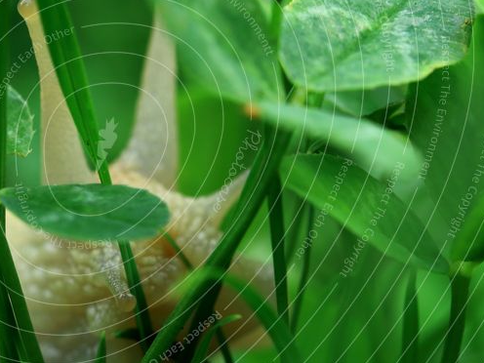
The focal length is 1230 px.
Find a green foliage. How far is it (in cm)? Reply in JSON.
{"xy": [374, 24], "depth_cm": 12.2}
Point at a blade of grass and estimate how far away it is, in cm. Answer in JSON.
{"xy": [79, 103], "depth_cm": 11.9}
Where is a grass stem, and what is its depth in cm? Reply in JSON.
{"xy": [454, 335], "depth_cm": 13.0}
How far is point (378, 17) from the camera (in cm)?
12.3
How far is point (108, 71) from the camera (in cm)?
14.0
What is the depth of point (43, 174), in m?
0.124
